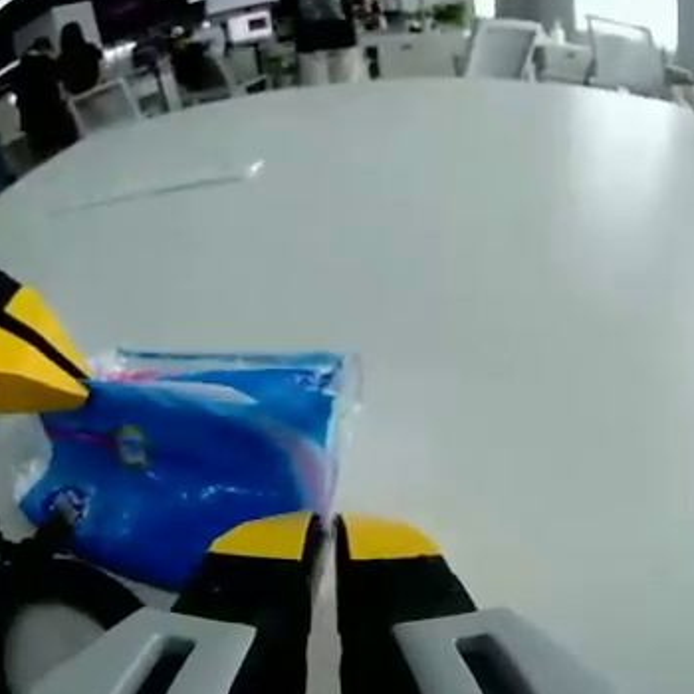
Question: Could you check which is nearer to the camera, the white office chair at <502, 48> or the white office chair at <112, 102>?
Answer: the white office chair at <502, 48>

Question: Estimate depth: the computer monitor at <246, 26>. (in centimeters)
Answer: approx. 264.6 centimetres

